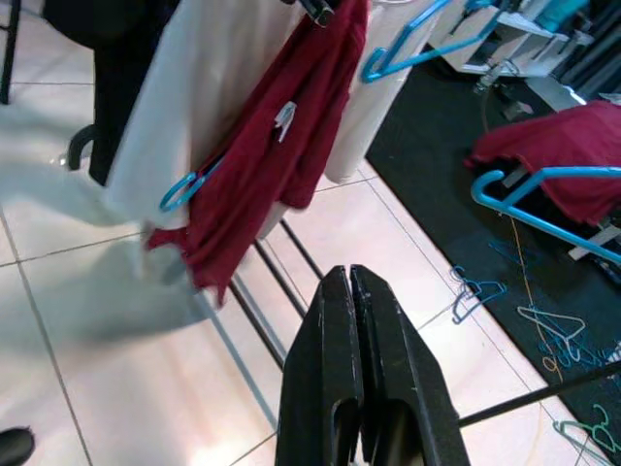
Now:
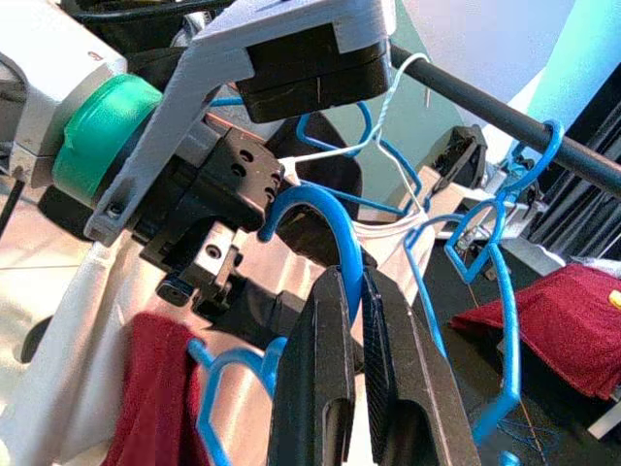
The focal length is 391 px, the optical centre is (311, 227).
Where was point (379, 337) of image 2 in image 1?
on the gripper
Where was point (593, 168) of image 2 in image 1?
out of view
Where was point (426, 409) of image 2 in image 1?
on the gripper
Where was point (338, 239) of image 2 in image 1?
moved
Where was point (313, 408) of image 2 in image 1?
on the gripper
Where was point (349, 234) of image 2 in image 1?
moved
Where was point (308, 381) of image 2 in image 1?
on the gripper
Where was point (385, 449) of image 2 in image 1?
on the gripper
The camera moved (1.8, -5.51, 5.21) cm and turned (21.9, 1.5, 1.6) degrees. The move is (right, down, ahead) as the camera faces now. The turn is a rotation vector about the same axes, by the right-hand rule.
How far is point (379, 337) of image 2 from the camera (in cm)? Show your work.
Match in image 1: it moves with the camera, so can't triangulate
Estimated depth ~ 8.0 cm
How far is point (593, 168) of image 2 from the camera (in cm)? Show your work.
Match in image 1: out of view, so can't triangulate
Estimated depth ~ 26.7 cm
